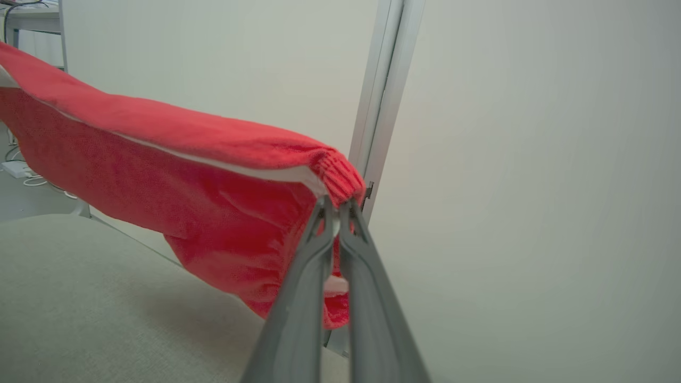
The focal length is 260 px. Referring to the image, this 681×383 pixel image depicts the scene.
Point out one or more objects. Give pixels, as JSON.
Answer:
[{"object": "garment", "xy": [160, 176]}, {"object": "table", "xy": [80, 298]}]

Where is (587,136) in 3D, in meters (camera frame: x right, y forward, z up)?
(0.290, 0.291, 0.058)

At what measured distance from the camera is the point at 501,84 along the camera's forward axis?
0.31m

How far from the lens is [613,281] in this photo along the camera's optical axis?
322 millimetres

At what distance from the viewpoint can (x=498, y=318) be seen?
1.321ft

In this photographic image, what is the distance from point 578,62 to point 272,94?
42.6 centimetres

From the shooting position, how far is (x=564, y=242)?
0.33 meters

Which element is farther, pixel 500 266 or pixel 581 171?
pixel 500 266

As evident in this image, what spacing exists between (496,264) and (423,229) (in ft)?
0.38

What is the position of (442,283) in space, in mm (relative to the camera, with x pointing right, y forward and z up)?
(173, 428, -160)

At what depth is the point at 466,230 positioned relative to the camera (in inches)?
15.11

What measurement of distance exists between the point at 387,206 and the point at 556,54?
0.928 feet

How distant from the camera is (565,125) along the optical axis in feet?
0.97

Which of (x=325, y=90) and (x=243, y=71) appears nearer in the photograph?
(x=325, y=90)

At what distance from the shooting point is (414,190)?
392 millimetres

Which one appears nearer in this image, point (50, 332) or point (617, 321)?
point (50, 332)

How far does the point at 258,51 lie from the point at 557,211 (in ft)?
1.69

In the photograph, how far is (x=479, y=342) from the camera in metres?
0.43
